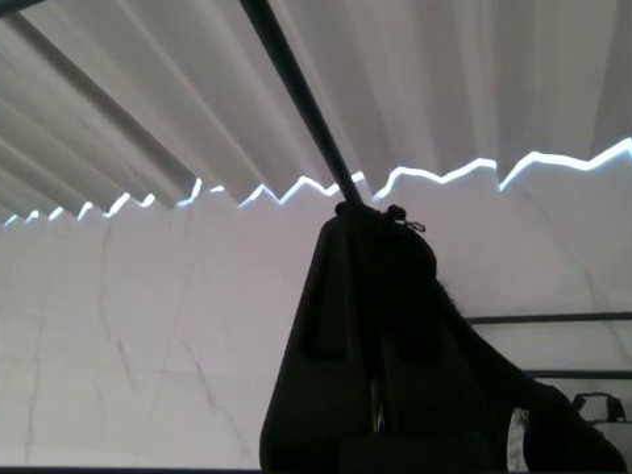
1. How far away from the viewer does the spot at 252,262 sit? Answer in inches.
60.4 inches.
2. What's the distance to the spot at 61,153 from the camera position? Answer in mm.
1655 millimeters.
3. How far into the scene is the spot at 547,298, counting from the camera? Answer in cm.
112.4 centimeters.
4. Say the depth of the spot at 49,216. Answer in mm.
2068 millimeters.
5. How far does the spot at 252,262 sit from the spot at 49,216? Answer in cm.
121.1 centimeters.
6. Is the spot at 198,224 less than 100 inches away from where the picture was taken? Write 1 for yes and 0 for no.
1
